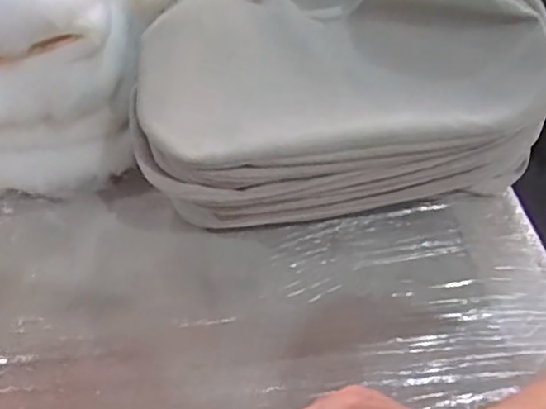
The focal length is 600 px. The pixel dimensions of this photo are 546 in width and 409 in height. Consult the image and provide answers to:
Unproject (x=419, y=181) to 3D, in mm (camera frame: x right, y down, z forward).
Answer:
(164, -26, 683)

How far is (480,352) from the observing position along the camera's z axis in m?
0.637

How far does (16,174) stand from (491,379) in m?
0.607

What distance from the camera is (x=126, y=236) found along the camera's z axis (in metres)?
0.750

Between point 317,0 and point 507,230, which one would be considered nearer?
point 507,230

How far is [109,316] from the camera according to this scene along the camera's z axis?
674 millimetres

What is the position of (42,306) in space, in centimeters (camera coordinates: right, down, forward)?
(-27.0, 11.9, 69.8)

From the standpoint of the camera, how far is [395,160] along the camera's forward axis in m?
0.632

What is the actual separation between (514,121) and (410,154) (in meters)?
0.115

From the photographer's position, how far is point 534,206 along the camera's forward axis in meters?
1.648

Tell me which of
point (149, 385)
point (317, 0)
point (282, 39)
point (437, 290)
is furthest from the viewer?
point (317, 0)

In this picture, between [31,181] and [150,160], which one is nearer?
[150,160]

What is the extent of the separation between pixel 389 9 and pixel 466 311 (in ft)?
1.193

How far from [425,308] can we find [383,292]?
0.160 feet

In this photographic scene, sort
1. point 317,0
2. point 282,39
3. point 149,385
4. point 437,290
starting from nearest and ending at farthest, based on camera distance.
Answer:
point 149,385
point 437,290
point 282,39
point 317,0

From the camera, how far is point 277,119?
65.2cm

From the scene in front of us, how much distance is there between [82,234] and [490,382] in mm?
507

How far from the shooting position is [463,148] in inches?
25.16

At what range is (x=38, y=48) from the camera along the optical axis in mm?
666

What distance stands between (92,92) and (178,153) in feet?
0.566

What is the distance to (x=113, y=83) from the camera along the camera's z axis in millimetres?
729

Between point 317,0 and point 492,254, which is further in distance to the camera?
point 317,0

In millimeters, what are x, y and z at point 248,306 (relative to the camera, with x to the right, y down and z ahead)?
(-28, 115, 676)
